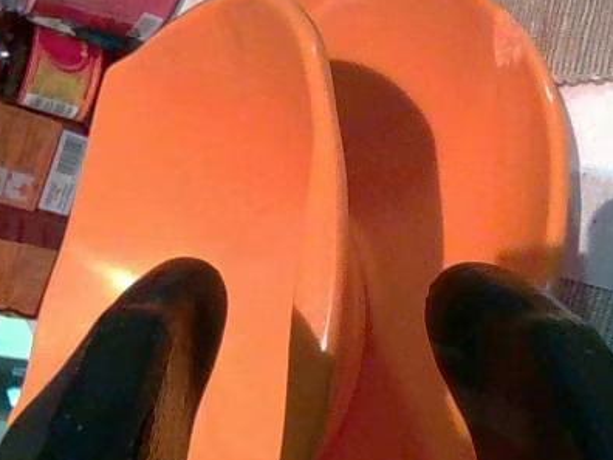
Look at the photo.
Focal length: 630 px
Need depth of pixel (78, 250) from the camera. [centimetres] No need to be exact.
It's about 24 cm away.
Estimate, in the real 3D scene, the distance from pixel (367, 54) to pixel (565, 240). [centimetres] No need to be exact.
Best guess: 8 cm.
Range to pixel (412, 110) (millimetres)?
165 mm or so.
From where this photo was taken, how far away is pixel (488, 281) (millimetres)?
About 99 mm.
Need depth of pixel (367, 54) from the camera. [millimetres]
183 mm, roughly.
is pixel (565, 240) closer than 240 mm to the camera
Yes.
